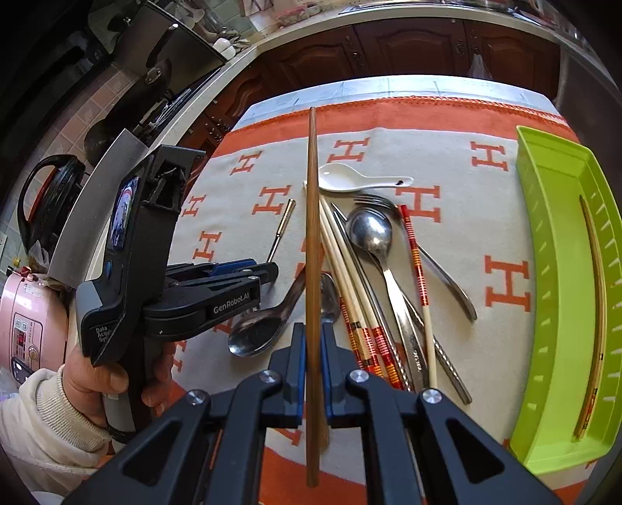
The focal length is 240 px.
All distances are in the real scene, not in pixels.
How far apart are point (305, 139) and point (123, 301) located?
0.314 metres

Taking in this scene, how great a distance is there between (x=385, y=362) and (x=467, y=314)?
75mm

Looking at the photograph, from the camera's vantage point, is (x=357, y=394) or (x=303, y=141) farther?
(x=303, y=141)

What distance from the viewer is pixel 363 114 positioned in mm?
288

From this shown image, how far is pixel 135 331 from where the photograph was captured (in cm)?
9.7

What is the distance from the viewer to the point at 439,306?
16.6 cm

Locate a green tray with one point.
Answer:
[564,295]

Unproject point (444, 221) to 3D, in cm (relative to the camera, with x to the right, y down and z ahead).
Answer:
(12.0, -4.2, 18.9)

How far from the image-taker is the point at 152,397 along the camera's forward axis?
0.120 metres

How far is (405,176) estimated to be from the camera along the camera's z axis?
0.732 ft

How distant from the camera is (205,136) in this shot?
1.651 feet

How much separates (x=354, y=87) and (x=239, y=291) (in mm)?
417

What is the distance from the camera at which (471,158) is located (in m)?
0.198

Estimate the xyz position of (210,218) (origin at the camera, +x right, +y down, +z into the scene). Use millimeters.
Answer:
(-150, -72, 326)

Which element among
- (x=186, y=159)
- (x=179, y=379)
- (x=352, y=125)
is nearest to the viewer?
(x=186, y=159)

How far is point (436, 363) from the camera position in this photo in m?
0.149

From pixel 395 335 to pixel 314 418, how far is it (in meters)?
0.098

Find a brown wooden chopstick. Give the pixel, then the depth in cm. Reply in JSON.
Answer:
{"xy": [312, 241], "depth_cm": 13.1}

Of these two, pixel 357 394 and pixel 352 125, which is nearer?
pixel 357 394
